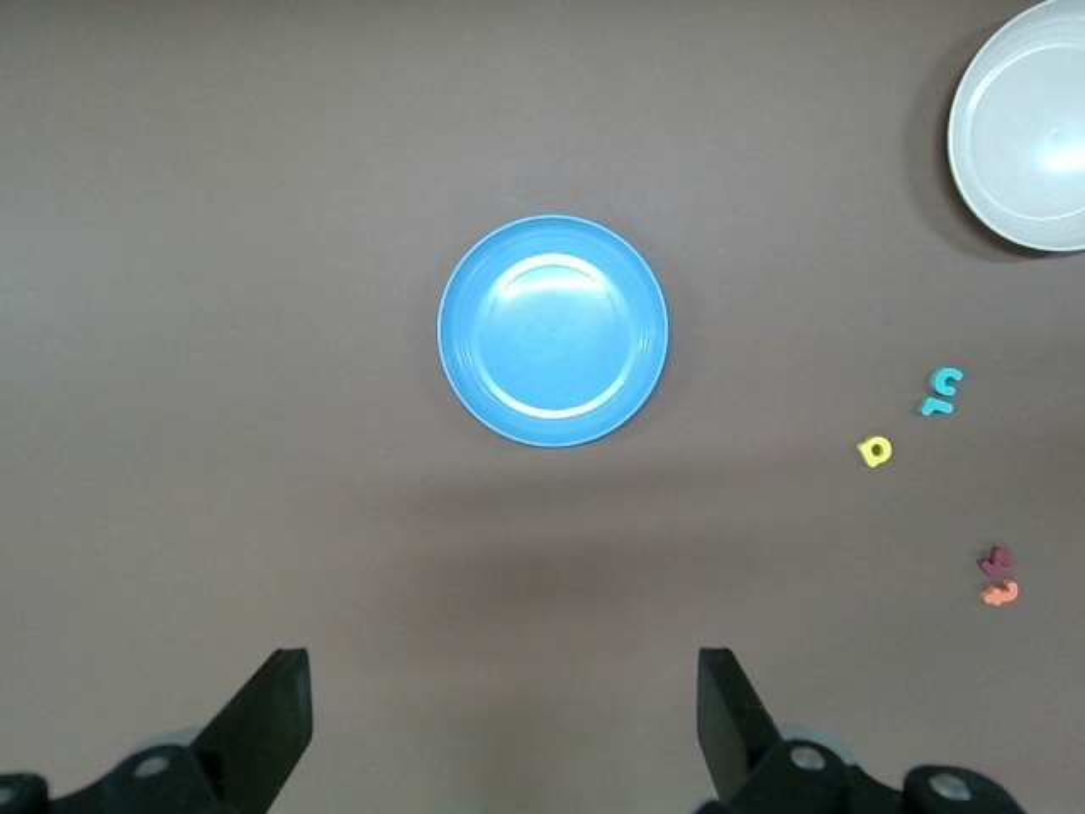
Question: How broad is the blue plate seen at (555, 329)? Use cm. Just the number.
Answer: 20.0

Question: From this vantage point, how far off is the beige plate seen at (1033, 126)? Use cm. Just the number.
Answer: 54.7

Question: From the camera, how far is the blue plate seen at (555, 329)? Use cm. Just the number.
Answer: 58.2

